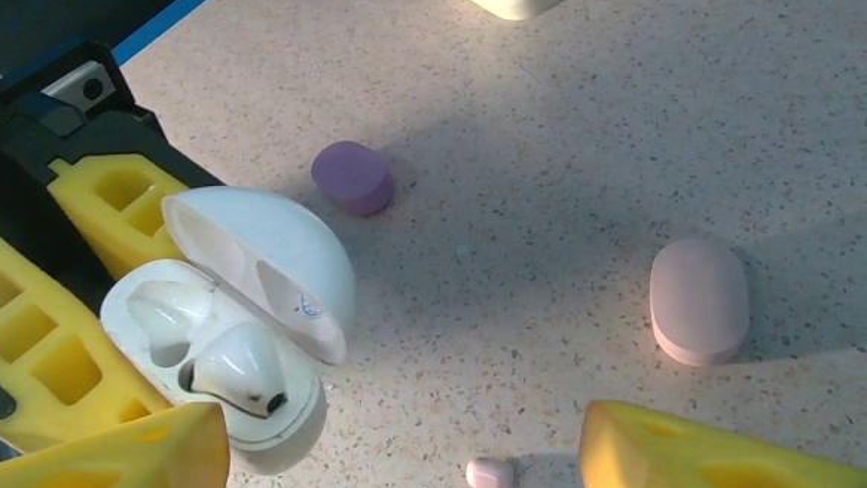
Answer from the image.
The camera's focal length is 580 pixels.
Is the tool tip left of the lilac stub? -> no
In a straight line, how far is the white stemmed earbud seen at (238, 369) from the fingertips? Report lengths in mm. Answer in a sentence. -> The white stemmed earbud seen at (238, 369) sits 32 millimetres from the gripper's fingertips.
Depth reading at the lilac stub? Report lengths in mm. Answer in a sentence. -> In camera coordinates, the lilac stub has a depth of 379 millimetres.
